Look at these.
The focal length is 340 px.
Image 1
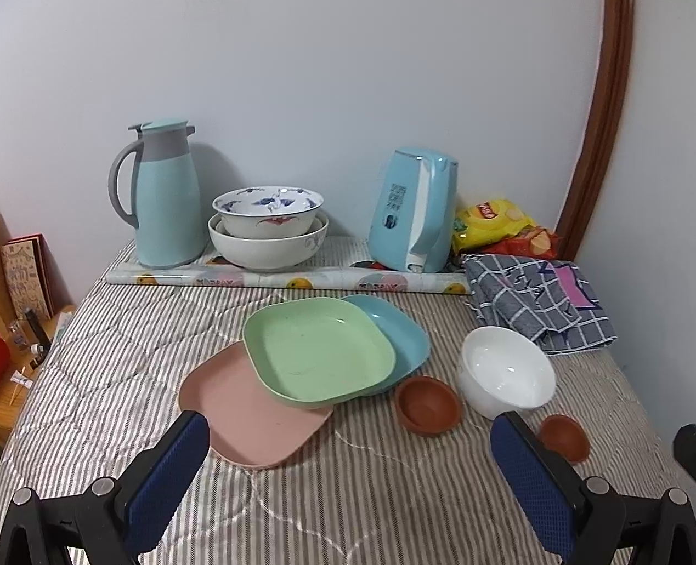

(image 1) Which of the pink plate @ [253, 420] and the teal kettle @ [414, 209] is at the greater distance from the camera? the teal kettle
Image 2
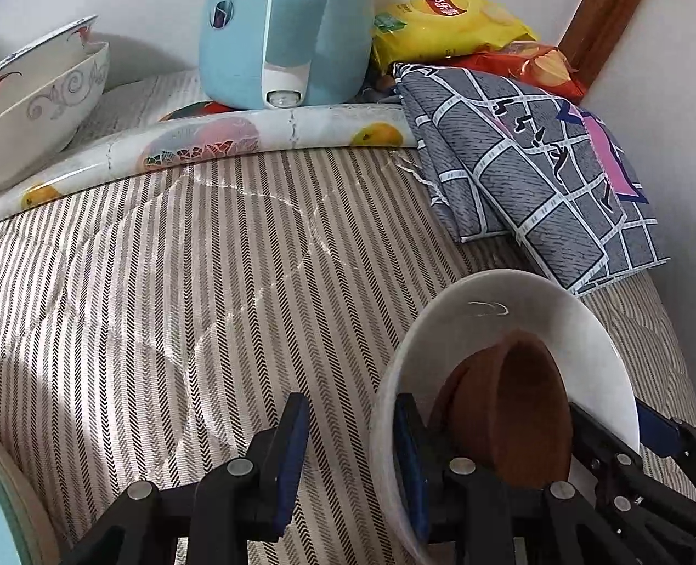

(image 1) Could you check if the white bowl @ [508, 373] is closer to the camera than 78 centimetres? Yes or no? yes
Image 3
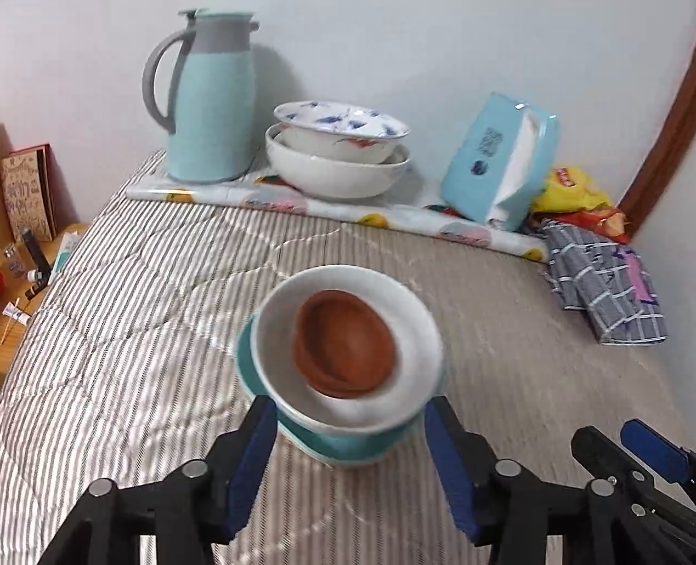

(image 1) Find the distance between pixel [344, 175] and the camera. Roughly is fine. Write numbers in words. sixty-two centimetres
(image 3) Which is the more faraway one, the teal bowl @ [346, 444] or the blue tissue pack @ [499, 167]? the blue tissue pack
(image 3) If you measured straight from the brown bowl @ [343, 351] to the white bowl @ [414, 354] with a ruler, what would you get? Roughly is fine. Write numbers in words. five centimetres
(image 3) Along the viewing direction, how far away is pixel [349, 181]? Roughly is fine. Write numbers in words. thirty-eight centimetres
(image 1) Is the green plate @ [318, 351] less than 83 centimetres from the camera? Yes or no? yes
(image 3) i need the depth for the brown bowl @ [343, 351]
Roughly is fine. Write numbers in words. twenty-two centimetres
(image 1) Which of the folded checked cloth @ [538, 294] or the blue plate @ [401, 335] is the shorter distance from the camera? the blue plate
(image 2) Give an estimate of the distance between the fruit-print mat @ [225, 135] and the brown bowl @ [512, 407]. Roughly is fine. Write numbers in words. twenty-two centimetres
